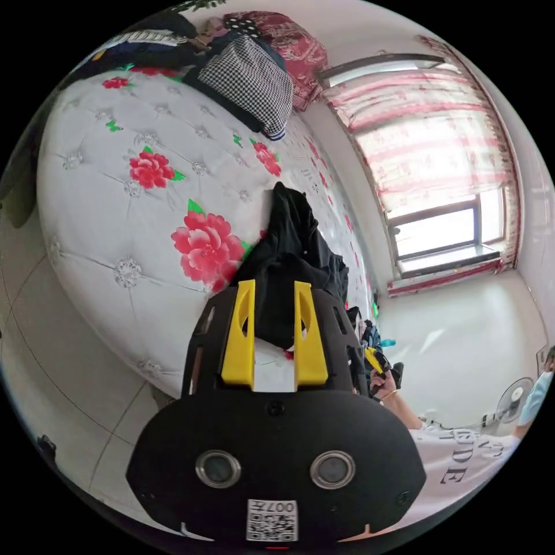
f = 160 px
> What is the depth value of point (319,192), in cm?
Looks like 75.4 centimetres.
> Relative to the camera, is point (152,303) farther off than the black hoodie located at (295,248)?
No
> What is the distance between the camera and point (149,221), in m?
Somewhere near 0.145 metres.
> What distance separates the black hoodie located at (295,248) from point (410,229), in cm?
Roughly 205.0 centimetres in a straight line.
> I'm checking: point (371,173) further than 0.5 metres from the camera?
Yes
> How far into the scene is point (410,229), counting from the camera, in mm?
It's 1549 millimetres away.
